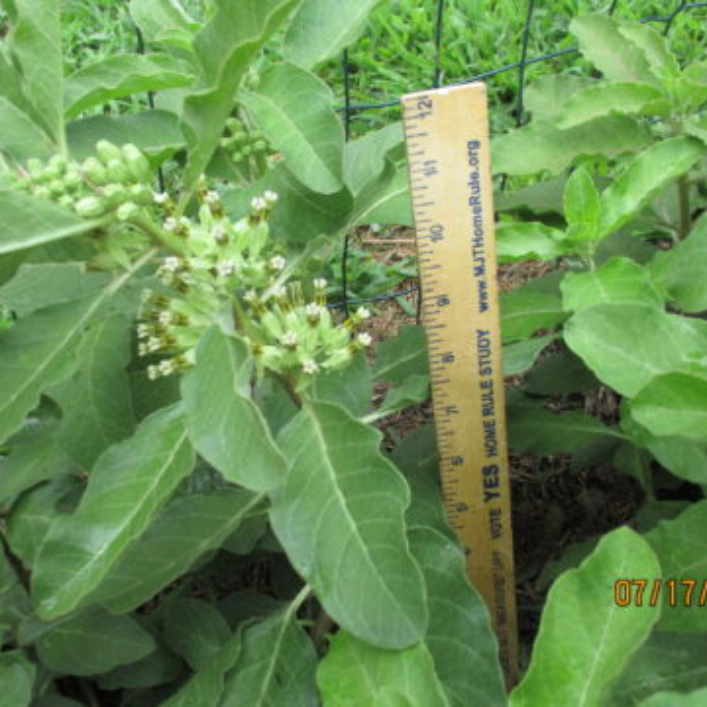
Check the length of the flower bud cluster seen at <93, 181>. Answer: 2.0 inches.
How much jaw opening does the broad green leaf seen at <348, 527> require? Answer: 2.0 inches.
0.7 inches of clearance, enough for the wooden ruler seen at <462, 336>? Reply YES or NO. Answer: NO.
